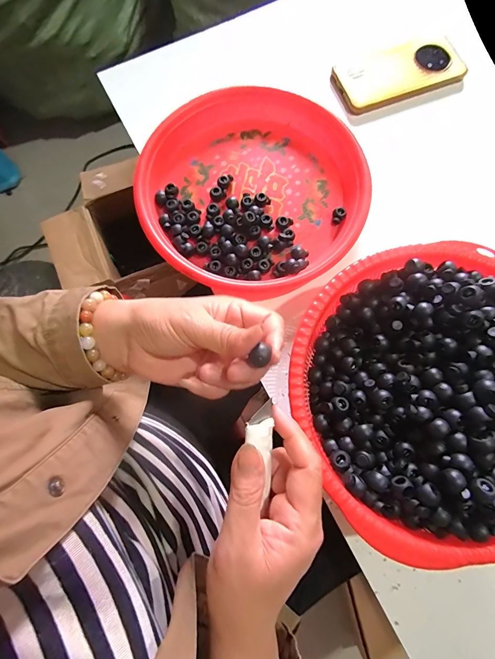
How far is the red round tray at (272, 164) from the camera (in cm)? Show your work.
Opposite edges: (133, 192), (372, 192)
Real span across the line of sight ≈ 27.3 cm
Apparent span = 372 - 133 = 239 px
Focal length ≈ 320 px
Depth = focal length · real span / apparent span = 320 · 27.3 / 239 = 36.6 cm
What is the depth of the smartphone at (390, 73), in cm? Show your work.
Opposite edges: (337, 94), (458, 54)
Real span across the line of sight ≈ 16.3 cm
Apparent span = √((458 - 337)² + (94 - 54)²) = 127 px
Depth = focal length · real span / apparent span = 320 · 16.3 / 127 = 41.1 cm
